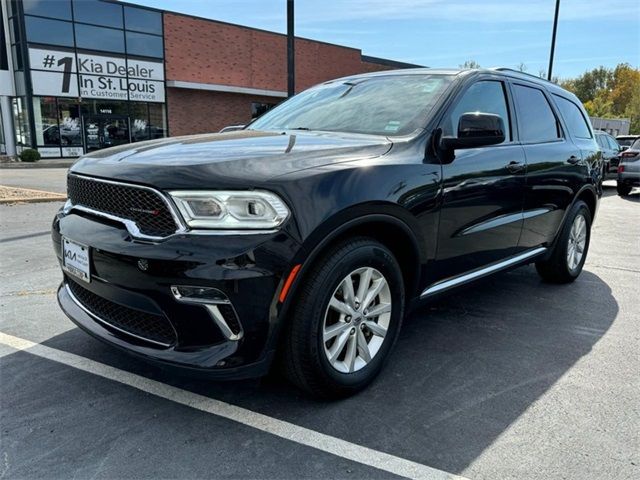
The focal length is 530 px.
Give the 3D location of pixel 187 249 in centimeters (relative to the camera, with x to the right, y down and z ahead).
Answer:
(-57, 4, 229)

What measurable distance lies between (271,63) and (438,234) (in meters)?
30.1

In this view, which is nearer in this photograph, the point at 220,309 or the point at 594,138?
the point at 220,309

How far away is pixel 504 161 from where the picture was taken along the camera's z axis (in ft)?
12.3

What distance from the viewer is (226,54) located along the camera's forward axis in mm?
29031

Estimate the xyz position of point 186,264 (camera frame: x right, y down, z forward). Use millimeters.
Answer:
(-576, 106, 2287)

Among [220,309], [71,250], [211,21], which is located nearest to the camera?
[220,309]

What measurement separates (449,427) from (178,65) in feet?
91.0

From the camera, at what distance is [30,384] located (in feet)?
9.68

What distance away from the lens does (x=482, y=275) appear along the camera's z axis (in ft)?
12.4

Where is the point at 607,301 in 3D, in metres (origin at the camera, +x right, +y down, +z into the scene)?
(2.58, 0.55, 4.75)

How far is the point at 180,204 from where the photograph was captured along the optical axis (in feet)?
7.71

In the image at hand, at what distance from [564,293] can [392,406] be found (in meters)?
2.89

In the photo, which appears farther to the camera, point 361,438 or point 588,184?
point 588,184

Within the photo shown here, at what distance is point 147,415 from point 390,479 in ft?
4.11

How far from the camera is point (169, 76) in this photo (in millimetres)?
27016

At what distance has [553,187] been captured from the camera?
14.7ft

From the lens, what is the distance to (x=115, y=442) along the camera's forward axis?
8.01 ft

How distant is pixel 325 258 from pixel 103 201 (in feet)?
3.86

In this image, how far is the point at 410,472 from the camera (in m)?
2.29

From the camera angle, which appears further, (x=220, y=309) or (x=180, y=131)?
(x=180, y=131)

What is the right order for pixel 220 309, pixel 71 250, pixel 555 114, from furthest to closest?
pixel 555 114
pixel 71 250
pixel 220 309

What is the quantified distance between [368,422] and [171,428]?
0.97 meters
